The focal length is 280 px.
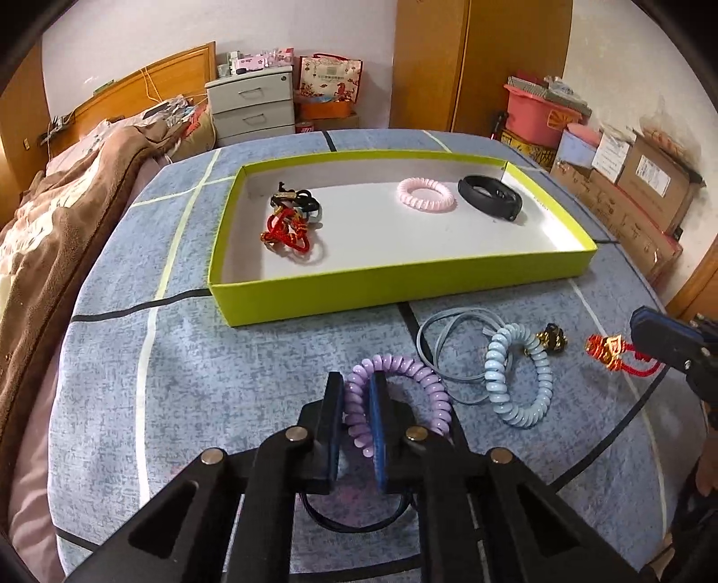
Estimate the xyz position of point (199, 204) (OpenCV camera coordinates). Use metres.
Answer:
(-0.150, -0.101, 0.223)

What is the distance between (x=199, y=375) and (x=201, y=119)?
1336 mm

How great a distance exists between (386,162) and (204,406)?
0.24 metres

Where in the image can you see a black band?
[492, 202]

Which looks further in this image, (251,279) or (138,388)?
(251,279)

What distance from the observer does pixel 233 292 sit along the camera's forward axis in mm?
122

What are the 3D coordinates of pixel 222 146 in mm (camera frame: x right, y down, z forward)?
(-640, -785, 1054)

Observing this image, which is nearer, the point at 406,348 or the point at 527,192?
the point at 406,348

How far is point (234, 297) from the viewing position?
0.408 ft

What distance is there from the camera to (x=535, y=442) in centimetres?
10.6

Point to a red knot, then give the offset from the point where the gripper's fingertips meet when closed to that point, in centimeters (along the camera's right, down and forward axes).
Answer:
(287, 233), offset (-4.3, -8.3, 4.1)

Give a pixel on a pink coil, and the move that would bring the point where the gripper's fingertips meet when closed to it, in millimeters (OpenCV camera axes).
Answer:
(426, 195), offset (66, -138, 100)

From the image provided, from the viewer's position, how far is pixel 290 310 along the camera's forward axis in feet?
0.46

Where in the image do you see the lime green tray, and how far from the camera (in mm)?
[404, 283], 141 mm

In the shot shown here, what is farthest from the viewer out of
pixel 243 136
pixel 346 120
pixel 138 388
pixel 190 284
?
pixel 346 120

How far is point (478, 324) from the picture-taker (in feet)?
0.49

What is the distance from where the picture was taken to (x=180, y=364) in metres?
0.13

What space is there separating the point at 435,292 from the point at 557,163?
77.0 centimetres

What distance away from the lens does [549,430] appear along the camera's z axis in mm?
110

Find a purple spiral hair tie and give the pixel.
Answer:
(422,377)

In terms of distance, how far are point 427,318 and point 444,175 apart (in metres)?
0.18

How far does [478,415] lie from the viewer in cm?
11.7

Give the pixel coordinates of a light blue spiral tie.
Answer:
[516,377]
